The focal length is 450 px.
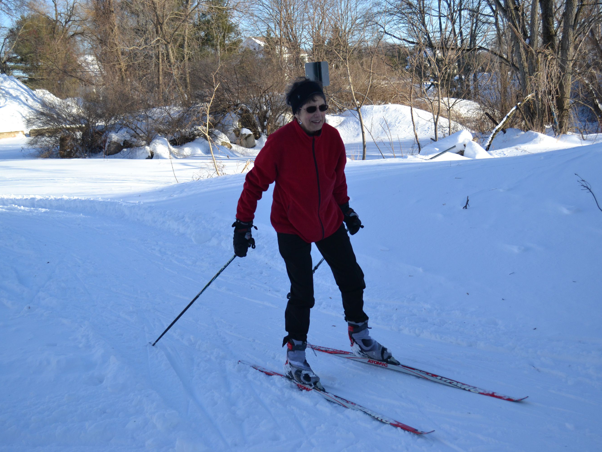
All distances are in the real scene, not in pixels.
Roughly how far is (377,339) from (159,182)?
24.5 ft

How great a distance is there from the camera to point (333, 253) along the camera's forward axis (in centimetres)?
277

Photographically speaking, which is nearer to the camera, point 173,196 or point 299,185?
point 299,185

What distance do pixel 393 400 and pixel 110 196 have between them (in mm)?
7129

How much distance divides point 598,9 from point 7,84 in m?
29.7

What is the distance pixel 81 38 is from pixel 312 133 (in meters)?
35.6

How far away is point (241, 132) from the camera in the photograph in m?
17.6

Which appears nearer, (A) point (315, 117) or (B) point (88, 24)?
(A) point (315, 117)

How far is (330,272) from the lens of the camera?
4521 millimetres

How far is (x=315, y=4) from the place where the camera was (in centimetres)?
1542

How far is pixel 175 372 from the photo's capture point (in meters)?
2.89

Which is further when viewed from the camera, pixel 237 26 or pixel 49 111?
pixel 237 26

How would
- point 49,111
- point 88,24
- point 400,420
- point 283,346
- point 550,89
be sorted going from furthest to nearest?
point 88,24 → point 49,111 → point 550,89 → point 283,346 → point 400,420

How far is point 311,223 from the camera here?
2.64 meters

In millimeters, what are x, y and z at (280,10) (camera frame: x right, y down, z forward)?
(-860, -9291, 19527)

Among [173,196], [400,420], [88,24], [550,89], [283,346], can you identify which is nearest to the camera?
[400,420]

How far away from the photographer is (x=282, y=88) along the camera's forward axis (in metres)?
17.3

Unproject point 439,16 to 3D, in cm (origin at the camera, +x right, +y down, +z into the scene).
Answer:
(689, -1038, 2221)

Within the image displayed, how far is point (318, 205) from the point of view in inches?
104

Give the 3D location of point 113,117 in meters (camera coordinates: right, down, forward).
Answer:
(-6.84, -3.97, 16.66)

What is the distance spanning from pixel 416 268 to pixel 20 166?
41.3ft

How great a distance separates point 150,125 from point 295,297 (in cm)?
1570

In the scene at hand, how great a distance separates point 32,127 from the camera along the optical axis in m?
20.0
